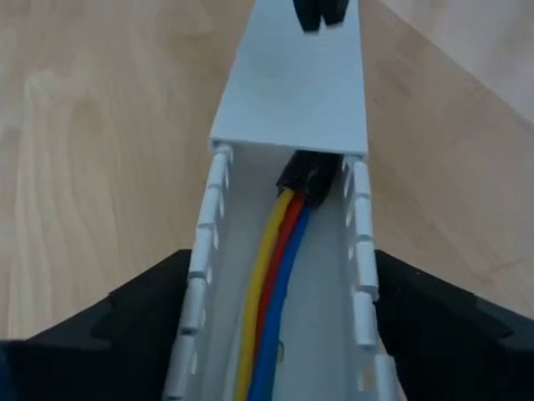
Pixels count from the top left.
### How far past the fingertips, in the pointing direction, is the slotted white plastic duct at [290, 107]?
0.027 m.

